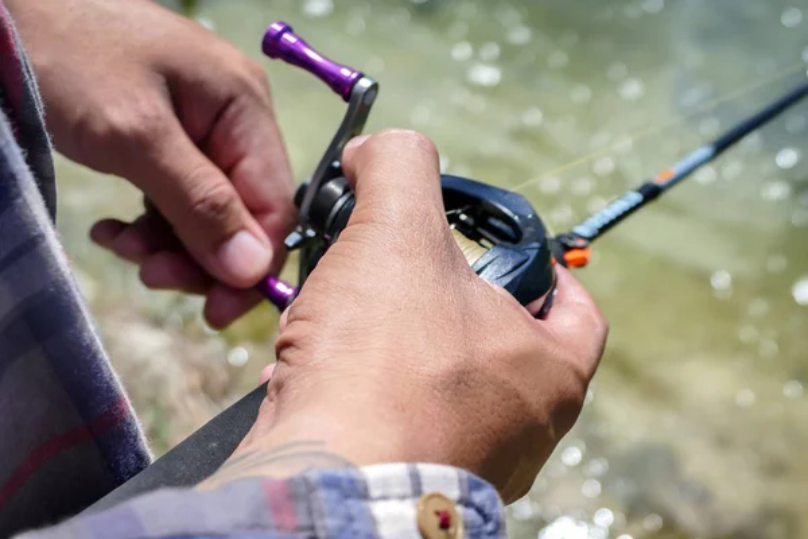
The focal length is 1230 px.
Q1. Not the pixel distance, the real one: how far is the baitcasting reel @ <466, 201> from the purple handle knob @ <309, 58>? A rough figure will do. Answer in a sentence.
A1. Taking depth into account, the baitcasting reel @ <466, 201> and the purple handle knob @ <309, 58> are 0.06 meters apart.

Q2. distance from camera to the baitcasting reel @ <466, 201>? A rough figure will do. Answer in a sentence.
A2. From the look of it, the baitcasting reel @ <466, 201> is 0.34 meters from the camera.

